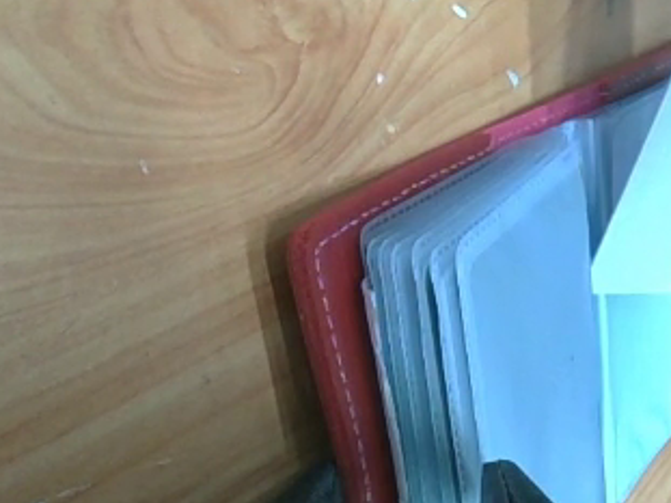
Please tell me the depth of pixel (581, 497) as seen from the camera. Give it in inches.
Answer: Around 7.2 inches.
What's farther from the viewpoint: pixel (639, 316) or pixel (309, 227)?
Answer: Pixel (639, 316).
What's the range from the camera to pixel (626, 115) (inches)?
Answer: Around 8.0 inches.
